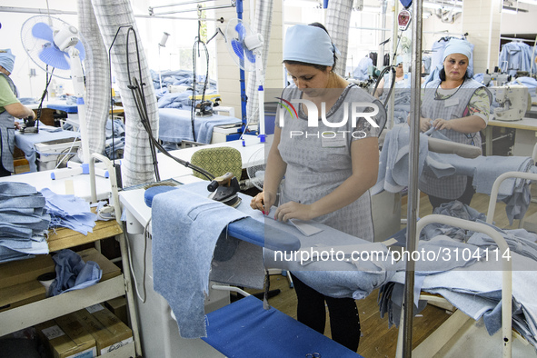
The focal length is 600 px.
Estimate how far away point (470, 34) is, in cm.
278.7
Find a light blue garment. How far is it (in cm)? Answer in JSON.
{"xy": [186, 252], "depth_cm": 276.1}
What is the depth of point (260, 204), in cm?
281.7
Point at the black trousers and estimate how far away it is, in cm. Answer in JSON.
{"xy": [336, 313], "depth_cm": 292.9}
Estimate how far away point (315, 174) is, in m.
2.633
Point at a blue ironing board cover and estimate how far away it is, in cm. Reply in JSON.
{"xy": [243, 228], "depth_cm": 247.3}
